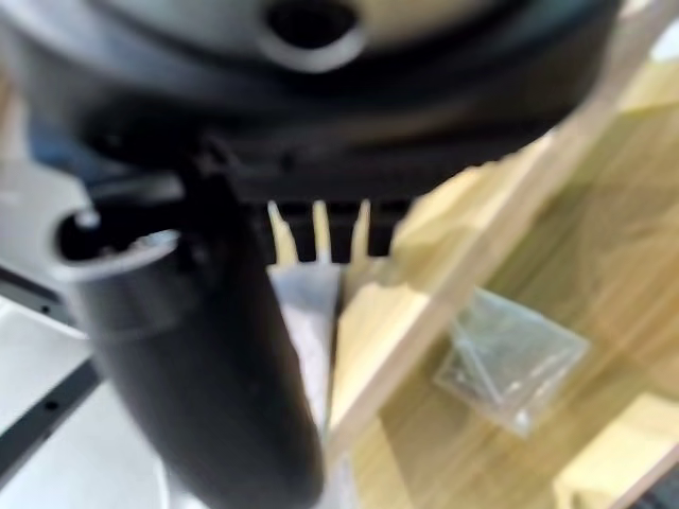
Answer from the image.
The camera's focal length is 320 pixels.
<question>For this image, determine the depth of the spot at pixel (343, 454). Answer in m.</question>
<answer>0.141</answer>
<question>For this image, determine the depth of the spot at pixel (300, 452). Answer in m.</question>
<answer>0.079</answer>
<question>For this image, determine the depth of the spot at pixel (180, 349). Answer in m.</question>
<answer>0.055</answer>
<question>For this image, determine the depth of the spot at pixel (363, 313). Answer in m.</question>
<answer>0.172</answer>
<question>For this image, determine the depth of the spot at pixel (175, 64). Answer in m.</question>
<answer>0.039</answer>
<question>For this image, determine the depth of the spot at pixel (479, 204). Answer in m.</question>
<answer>0.124</answer>
